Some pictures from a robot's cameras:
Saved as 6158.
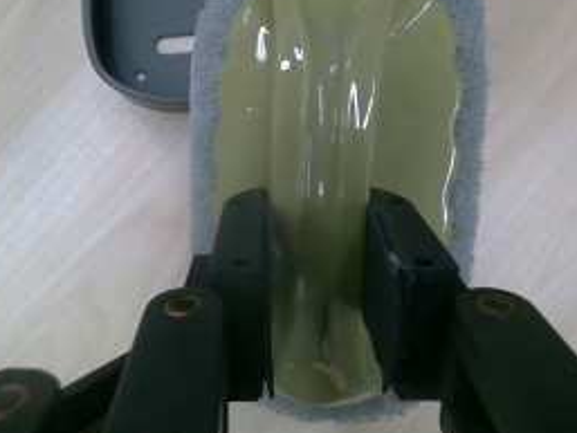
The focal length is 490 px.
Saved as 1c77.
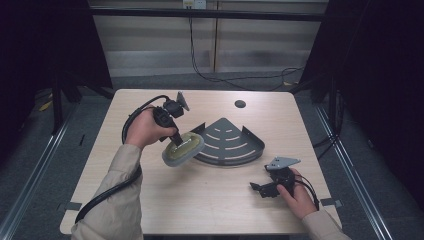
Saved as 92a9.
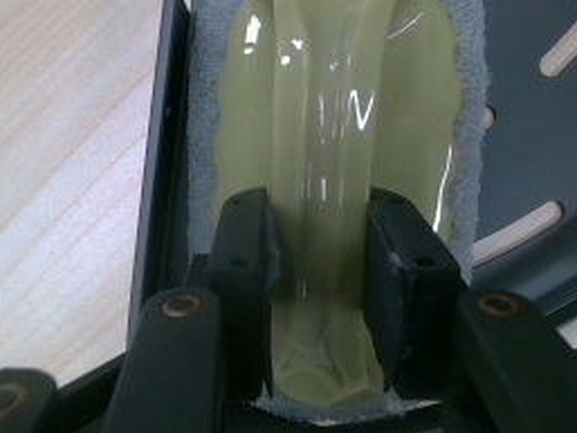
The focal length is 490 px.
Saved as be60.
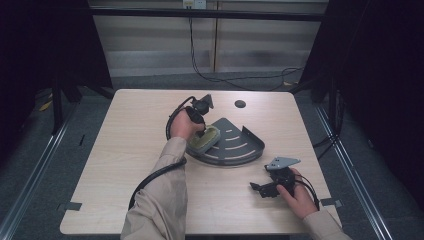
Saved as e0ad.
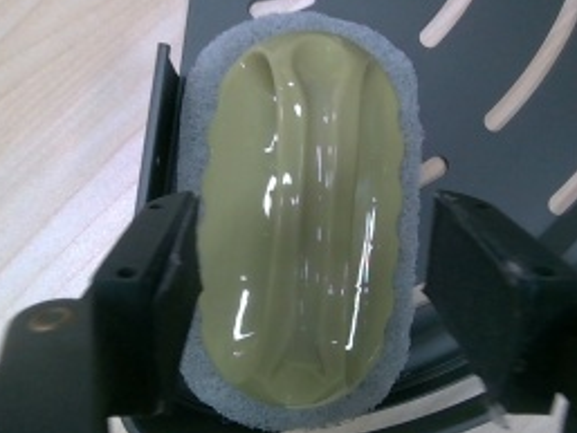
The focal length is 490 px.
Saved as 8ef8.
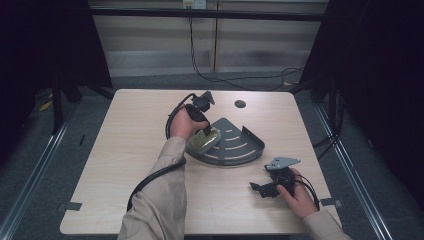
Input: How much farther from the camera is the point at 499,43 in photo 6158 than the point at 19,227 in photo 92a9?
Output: 8.8 cm
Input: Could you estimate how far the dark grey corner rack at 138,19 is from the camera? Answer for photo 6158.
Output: ~21.0 cm
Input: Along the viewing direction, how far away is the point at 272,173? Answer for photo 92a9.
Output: ~10.0 cm
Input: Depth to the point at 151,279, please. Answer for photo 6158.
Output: ~23.0 cm
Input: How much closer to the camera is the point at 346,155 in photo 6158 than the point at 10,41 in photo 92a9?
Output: 5.4 cm
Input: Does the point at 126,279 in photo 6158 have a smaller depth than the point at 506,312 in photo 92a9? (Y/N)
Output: N
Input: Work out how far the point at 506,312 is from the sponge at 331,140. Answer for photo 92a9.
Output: ~4.4 cm
